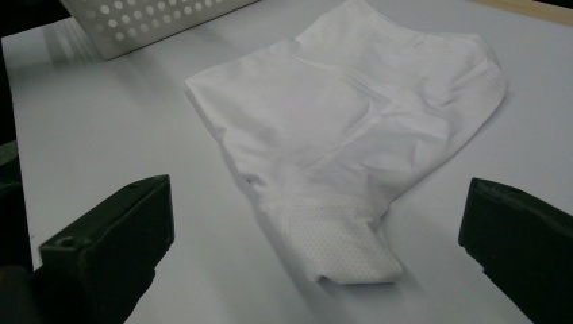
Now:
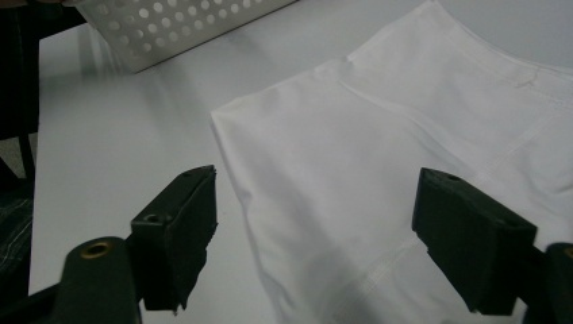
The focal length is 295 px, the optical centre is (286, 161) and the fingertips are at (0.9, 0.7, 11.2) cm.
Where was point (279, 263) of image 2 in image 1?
[251, 164]
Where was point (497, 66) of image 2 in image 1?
[402, 36]
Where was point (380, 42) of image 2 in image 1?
[319, 27]
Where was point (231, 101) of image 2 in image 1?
[202, 71]
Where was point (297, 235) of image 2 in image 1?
[264, 148]
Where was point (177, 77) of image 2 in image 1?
[148, 62]
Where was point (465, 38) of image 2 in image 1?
[380, 20]
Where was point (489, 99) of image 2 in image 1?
[398, 56]
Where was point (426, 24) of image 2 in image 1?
[353, 13]
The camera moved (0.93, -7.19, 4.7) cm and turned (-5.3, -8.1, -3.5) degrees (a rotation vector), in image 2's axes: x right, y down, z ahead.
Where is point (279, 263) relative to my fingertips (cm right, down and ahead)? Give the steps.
Match in image 1: (251, 164)
Lens distortion: small
Corrected for the turn = (251, 164) rotated by (5.3, 8.1, 3.5) degrees = (294, 136)
Disparity in y = 136 - 263 = -127 px
Pixels from centre = 136 - 161 = -25 px
Depth = (focal length × move down - pixels from centre × move ahead) / disparity = (295 × (-7.19) - (-25) × 4.7) / (-127) = (-2121.05 - (-117.5)) / (-127) = -2003.55 / (-127) = 15.8 cm
Right of the camera = (x - centre x) × depth / focal length = (279 - 286) × 15.8 / 295 = -0.4 cm
Down from the camera = (y - centre y) × depth / focal length = (263 - 161) × 15.8 / 295 = 5.5 cm
From the fingertips = (right, down, depth) - fingertips = (-0.4, 5.5, 15.8) - (0.9, 0.7, 11.2) = (-1.3, 4.8, 4.6) cm
Between the fingers? no
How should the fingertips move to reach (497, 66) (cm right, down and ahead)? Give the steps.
Match in image 1: (402, 36)
Lens distortion: small
Corrected for the turn = (402, 36) rotated by (5.3, 8.1, 3.5) degrees = (470, 1)
Disparity in y = 1 - 66 = -65 px
Pixels from centre = 1 - 161 = -160 px
Depth = (focal length × move down - pixels from centre × move ahead) / disparity = (295 × (-7.19) - (-160) × 4.7) / (-65) = (-2121.05 - (-752)) / (-65) = -1369.05 / (-65) = 21.1 cm
Right of the camera ≈ 15.3 cm
Down from the camera ≈ -6.9 cm
From the fingertips = (right, down, depth) - fingertips = (15.3, -6.9, 21.1) - (0.9, 0.7, 11.2) = (14.4, -7.6, 9.9) cm
Between the fingers? no
